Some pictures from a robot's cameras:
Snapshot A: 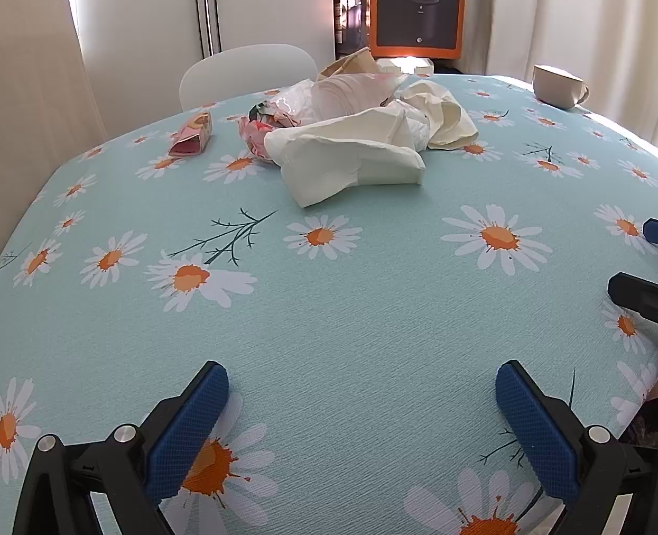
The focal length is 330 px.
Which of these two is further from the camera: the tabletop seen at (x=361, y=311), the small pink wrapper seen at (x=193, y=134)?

the small pink wrapper

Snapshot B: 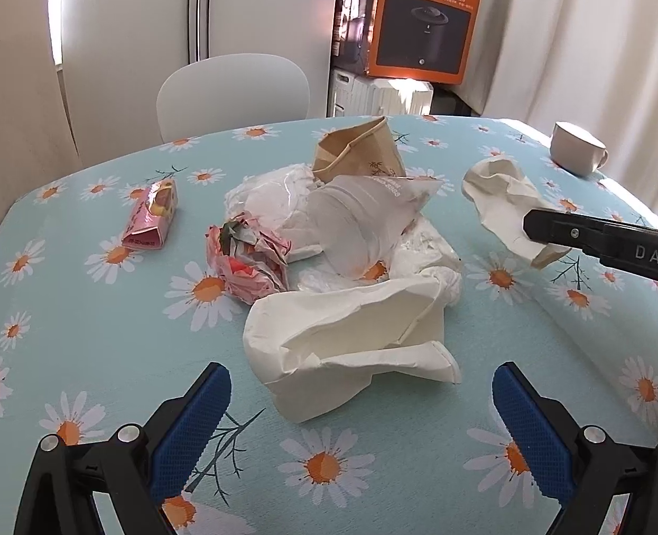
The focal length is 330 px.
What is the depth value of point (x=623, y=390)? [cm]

14.5 centimetres

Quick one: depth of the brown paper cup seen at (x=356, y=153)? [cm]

23.0 centimetres

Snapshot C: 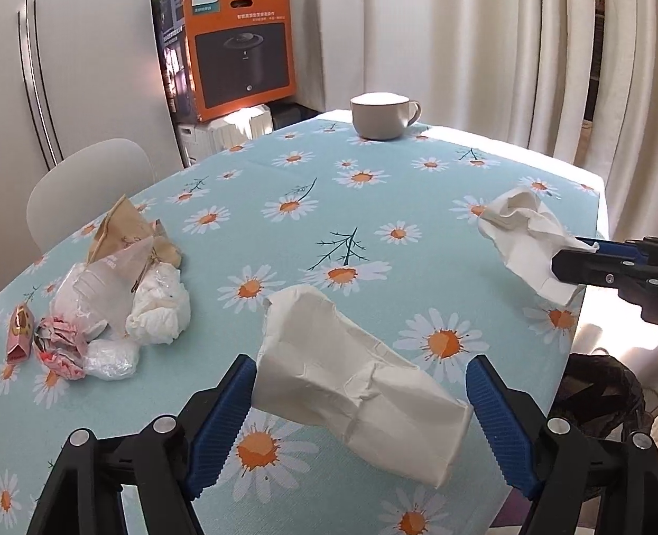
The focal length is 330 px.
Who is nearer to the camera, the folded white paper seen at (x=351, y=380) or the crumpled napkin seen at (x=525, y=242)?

the folded white paper

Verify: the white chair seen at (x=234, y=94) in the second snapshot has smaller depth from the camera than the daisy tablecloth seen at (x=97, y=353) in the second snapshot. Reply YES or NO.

NO

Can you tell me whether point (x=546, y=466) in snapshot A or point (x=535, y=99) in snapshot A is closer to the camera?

point (x=546, y=466) in snapshot A

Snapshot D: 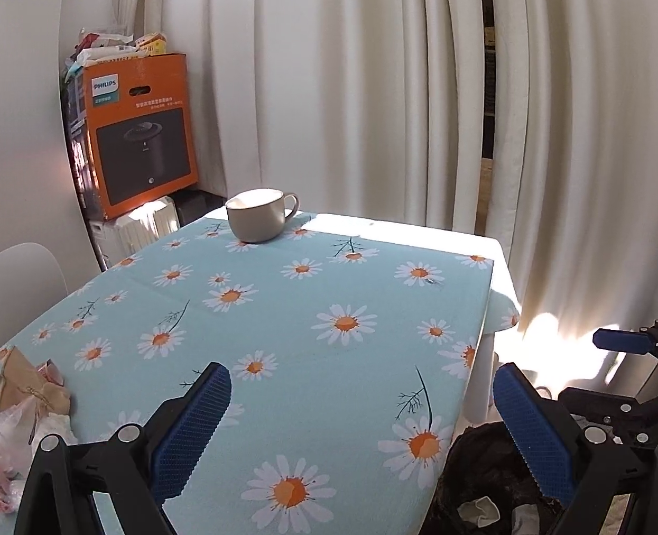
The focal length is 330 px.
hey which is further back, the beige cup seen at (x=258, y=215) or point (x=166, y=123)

point (x=166, y=123)

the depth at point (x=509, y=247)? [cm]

75.7 centimetres

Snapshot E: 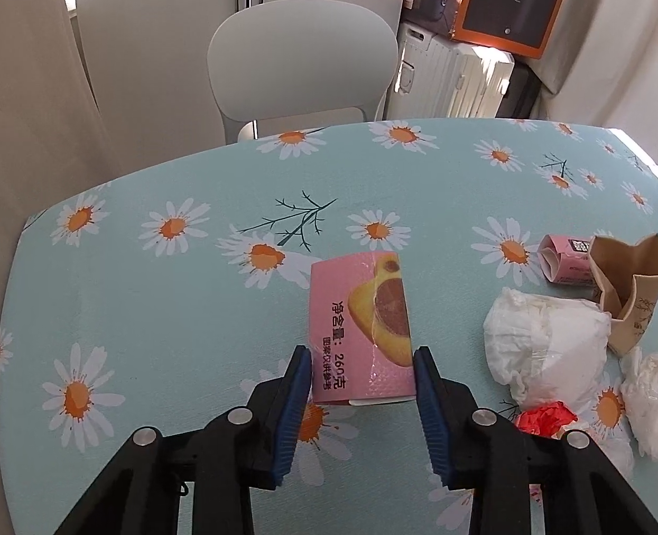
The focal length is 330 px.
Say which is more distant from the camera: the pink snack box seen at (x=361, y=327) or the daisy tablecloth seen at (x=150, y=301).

the daisy tablecloth

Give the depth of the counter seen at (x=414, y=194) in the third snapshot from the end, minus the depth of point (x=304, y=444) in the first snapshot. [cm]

26.0 centimetres

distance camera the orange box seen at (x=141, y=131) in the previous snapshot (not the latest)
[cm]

93.2 centimetres

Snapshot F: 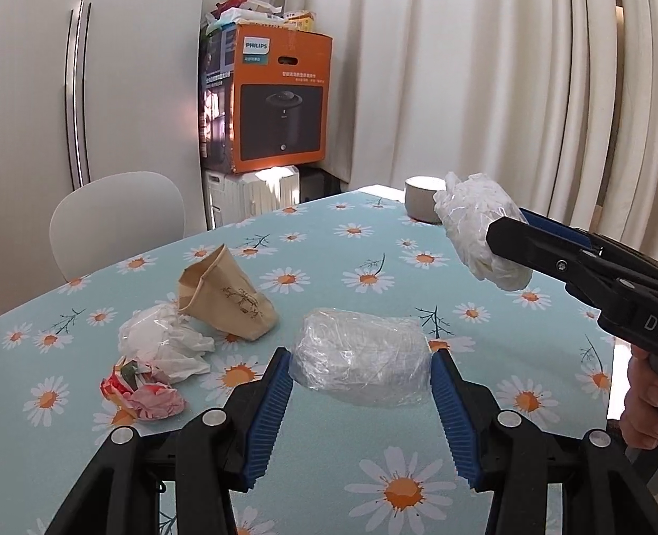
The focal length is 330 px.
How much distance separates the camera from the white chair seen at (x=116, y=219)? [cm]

71.2 centimetres

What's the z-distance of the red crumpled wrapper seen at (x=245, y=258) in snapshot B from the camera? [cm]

17.6 centimetres

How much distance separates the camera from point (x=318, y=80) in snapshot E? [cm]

58.9 centimetres

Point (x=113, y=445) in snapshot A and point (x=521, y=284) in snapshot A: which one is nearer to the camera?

point (x=113, y=445) in snapshot A

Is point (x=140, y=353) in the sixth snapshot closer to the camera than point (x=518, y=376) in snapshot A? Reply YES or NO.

NO

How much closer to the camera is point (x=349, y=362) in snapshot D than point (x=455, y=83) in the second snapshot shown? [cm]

76.8 centimetres

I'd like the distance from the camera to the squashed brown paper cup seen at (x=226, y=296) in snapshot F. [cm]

27.7 centimetres

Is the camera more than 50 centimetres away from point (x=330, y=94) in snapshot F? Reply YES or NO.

YES

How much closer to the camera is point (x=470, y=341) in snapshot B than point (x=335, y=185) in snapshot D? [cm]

78.5 centimetres

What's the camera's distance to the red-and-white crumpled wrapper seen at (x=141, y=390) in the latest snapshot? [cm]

18.5 centimetres

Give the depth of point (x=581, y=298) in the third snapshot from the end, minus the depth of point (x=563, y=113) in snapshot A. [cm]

33.4 centimetres

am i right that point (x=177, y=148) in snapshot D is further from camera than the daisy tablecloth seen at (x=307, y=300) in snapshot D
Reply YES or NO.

YES

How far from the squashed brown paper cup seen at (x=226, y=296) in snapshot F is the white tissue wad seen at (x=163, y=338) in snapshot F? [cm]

6.9 centimetres

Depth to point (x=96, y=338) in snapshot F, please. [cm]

28.1 centimetres

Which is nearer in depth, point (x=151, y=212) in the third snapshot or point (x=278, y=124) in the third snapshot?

point (x=151, y=212) in the third snapshot

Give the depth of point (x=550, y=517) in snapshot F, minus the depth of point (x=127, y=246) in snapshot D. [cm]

-84.1 centimetres

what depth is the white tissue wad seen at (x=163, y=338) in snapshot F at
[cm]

23.5 centimetres

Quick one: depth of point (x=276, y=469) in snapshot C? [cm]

14.9 centimetres

